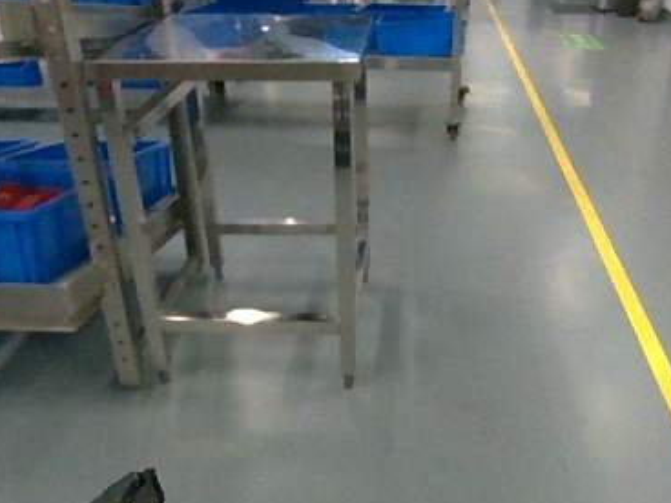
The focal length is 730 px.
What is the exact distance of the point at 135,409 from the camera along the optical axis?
1.770 meters

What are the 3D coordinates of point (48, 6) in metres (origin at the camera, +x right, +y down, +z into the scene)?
(-0.526, -0.447, 1.434)

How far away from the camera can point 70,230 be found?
5.560ft

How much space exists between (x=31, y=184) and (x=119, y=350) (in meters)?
0.538

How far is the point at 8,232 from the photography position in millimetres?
1544

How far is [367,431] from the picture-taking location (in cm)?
166.2

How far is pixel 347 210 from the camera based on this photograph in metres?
1.585

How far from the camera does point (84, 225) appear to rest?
175.5cm

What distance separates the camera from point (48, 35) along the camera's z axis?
1456mm

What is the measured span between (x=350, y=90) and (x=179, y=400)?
2.803ft

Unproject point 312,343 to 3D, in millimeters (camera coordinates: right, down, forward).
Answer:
(-63, 256, 2012)

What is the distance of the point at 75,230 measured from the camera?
1714 mm

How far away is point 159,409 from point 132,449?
151 mm

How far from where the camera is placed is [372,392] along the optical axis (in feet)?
5.905

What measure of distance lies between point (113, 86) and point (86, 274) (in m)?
0.408

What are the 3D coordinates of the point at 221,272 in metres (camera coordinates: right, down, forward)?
(-0.365, 0.073, 2.391)
